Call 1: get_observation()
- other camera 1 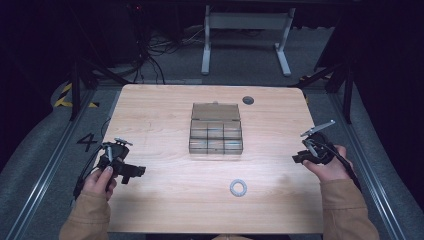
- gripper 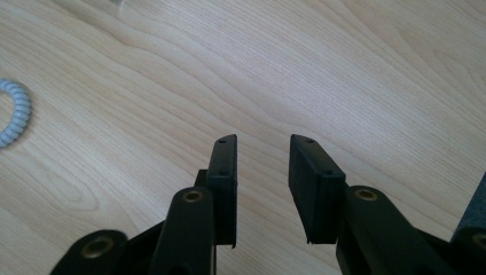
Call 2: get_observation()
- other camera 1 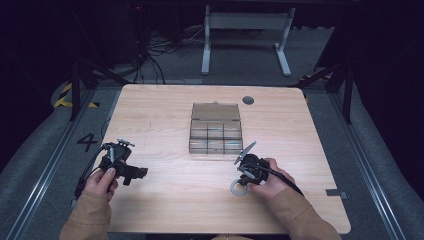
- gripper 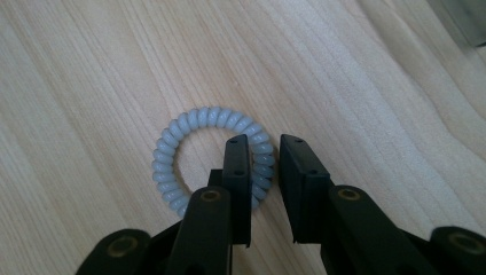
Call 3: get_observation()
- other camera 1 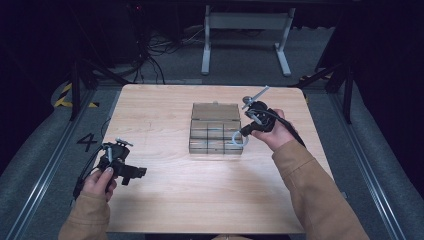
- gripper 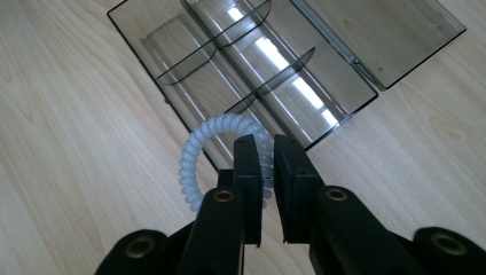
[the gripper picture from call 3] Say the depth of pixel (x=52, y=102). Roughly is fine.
0.24 meters

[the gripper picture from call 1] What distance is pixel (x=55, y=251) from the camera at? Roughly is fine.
0.17 meters

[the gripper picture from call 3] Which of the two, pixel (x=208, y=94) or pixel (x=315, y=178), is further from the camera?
pixel (x=208, y=94)

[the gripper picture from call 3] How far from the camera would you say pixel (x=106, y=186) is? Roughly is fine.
0.22 meters

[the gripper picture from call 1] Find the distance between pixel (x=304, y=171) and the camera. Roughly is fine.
0.09 meters

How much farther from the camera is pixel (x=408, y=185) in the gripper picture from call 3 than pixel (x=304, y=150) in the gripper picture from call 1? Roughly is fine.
0.11 meters

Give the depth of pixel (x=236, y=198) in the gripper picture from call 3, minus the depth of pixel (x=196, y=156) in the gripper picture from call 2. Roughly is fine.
-0.05 meters

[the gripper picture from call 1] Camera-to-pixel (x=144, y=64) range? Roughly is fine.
0.19 meters

